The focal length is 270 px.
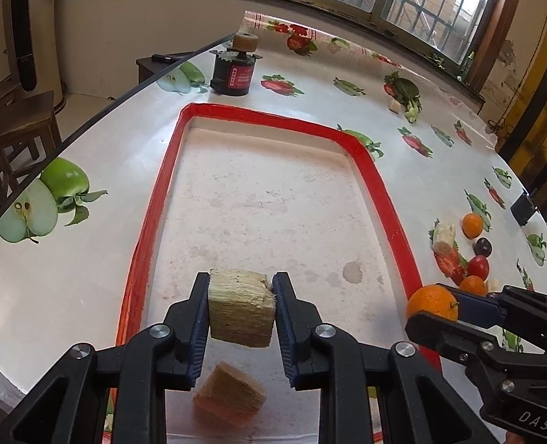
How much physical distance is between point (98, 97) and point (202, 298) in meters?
2.064

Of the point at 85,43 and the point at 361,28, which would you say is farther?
the point at 85,43

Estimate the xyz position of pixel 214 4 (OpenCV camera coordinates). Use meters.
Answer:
(-0.268, -1.120, 1.020)

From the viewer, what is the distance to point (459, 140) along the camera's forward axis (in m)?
0.584

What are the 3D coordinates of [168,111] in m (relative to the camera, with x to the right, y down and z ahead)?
(-0.121, -0.129, 0.276)

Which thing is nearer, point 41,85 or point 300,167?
point 300,167

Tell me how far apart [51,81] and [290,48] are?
169.6 cm

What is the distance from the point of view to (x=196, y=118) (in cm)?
26.5

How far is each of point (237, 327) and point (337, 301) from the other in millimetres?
109

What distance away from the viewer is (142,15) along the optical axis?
41.37 inches

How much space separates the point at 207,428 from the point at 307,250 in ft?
0.488

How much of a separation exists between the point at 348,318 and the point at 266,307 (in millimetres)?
112

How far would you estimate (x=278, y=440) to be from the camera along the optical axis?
12.0 cm

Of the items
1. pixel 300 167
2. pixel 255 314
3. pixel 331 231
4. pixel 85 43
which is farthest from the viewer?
pixel 85 43

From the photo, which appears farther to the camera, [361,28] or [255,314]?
[361,28]

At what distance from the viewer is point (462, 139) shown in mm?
607

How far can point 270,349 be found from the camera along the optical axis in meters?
0.156

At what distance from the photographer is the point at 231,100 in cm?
34.3

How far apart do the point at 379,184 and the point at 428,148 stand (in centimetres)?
28.5

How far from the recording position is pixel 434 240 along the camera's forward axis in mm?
263

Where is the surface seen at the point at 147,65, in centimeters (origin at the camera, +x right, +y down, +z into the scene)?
(-54.4, -70.0, 95.1)

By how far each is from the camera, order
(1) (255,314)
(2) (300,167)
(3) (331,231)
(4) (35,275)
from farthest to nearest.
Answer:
(2) (300,167) → (3) (331,231) → (4) (35,275) → (1) (255,314)

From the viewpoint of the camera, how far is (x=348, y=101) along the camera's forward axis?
0.461m
